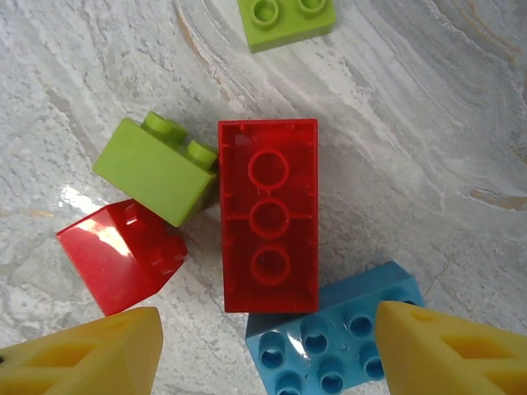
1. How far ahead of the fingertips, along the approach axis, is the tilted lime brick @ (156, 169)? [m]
0.020 metres
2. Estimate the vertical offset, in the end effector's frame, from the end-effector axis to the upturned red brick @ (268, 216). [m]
0.021 metres up
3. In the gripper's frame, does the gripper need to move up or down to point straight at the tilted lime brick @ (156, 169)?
Up
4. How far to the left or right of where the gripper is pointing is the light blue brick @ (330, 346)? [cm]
2.2 centimetres to the right
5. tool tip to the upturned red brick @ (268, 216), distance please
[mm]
33 millimetres
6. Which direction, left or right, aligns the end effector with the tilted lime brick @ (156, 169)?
Left
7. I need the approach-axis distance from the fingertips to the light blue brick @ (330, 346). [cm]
1.1 centimetres
